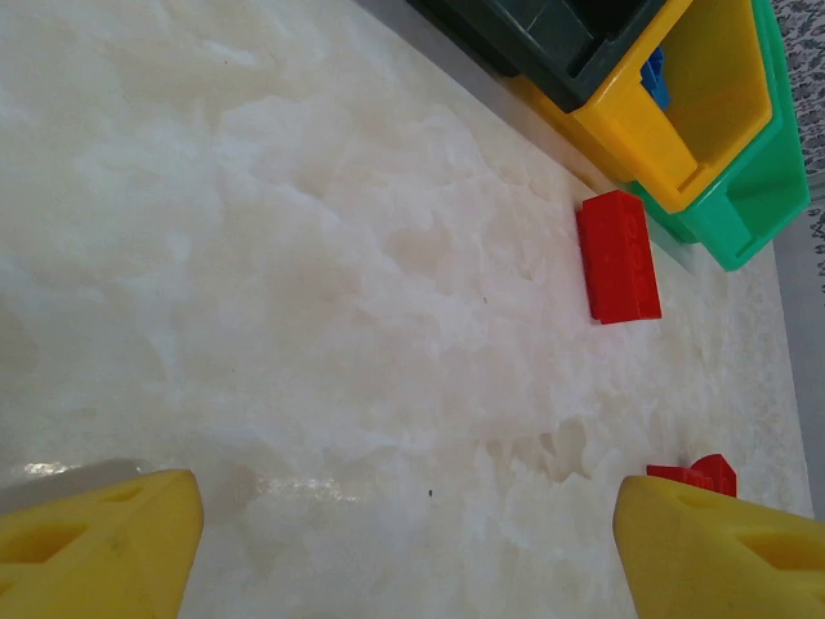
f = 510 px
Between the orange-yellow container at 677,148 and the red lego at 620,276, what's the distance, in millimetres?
76 mm
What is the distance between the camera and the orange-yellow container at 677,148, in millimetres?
257 mm
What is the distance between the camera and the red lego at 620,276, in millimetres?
244 mm
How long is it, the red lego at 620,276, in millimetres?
63 mm
